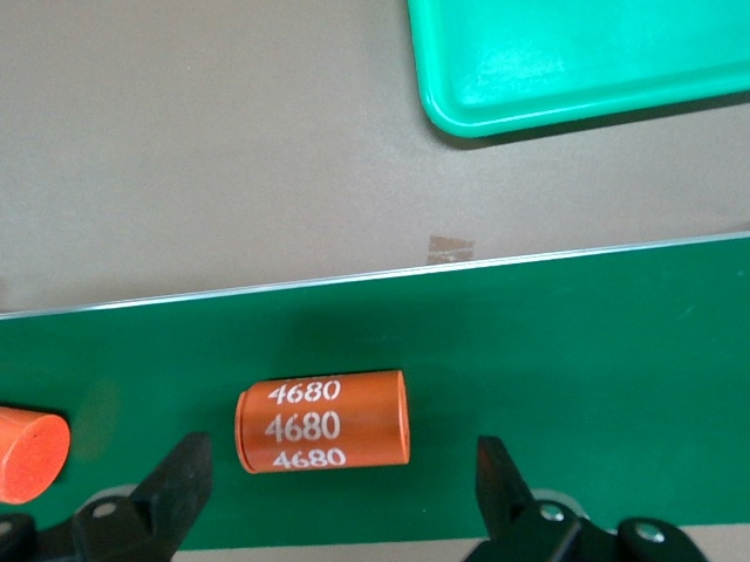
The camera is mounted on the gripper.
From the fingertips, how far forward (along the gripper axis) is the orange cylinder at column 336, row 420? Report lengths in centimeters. For the fingertips to be even with the orange cylinder at column 336, row 420, the arm must advance 4.7 cm.
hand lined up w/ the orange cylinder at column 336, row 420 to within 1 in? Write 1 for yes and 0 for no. 1
